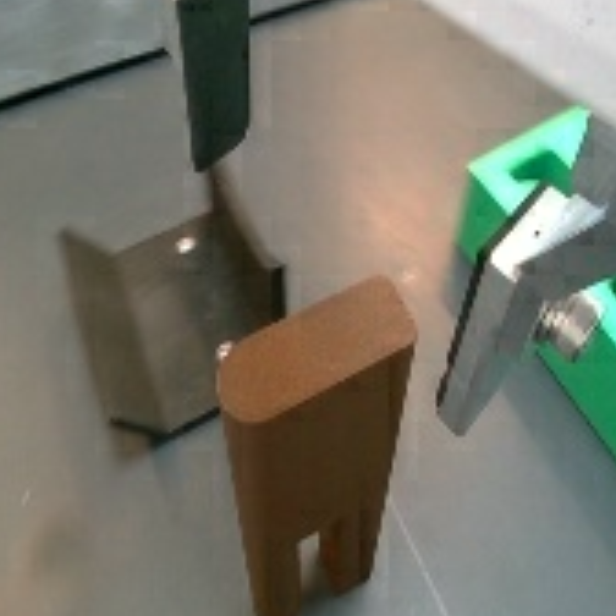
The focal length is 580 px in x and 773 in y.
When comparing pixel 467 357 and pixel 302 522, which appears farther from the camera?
pixel 302 522

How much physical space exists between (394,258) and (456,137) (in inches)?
4.58

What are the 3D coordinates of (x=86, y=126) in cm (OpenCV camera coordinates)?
(-18.2, -11.1, 47.3)

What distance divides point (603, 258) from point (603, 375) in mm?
253

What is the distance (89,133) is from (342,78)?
0.214 metres

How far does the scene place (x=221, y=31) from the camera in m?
0.151

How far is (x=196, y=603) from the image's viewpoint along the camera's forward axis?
28.3cm

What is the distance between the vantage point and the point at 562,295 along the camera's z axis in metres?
0.103

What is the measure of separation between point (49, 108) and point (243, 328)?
0.255 m

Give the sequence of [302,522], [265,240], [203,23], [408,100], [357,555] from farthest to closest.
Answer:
[408,100] > [265,240] > [357,555] > [302,522] > [203,23]

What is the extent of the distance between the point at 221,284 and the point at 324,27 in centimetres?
25.8

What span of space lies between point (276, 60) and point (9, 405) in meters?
0.315

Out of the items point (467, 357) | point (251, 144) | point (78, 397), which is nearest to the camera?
point (467, 357)

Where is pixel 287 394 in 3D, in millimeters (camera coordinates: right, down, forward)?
(-6, 19, 168)

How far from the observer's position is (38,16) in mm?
486

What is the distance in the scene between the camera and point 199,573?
0.291 metres

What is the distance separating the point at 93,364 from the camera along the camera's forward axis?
1.019 ft

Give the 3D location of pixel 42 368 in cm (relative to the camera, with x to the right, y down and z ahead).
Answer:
(-16.7, 2.9, 35.4)

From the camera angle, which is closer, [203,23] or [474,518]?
[203,23]

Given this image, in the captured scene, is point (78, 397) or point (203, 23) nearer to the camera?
point (203, 23)

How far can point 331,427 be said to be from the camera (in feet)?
0.600

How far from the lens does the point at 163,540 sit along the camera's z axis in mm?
299

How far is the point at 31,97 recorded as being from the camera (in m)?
0.491
